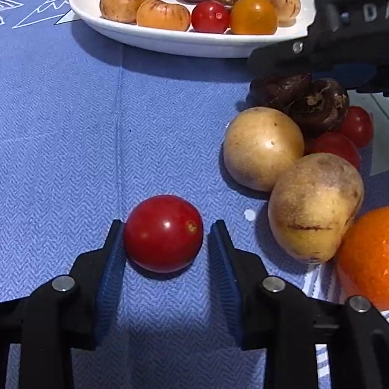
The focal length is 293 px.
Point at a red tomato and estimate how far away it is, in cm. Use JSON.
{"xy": [163, 233], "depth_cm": 10.5}
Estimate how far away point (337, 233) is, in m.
0.094
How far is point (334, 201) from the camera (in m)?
0.094
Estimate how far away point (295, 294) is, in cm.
7.0
